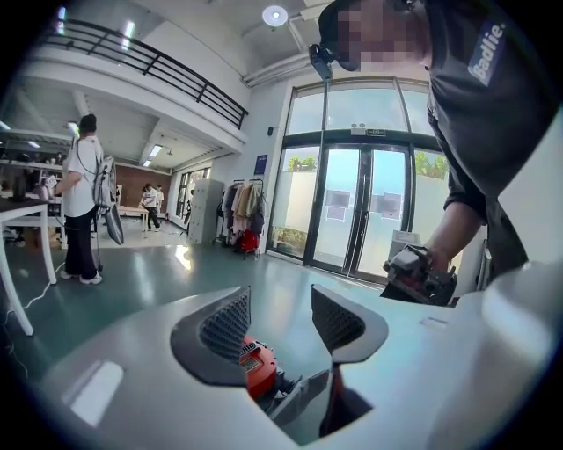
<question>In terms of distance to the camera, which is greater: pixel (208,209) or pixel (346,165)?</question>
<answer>pixel (208,209)</answer>
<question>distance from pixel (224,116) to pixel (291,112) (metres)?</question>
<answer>1.56</answer>
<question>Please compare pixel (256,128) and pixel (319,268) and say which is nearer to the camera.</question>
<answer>pixel (319,268)</answer>
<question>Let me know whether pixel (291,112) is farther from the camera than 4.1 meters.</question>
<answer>no</answer>
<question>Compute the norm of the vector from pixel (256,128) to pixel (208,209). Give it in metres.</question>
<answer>2.24</answer>
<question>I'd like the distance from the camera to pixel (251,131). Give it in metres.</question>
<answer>2.81</answer>
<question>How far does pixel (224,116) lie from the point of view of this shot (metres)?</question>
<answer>2.45</answer>
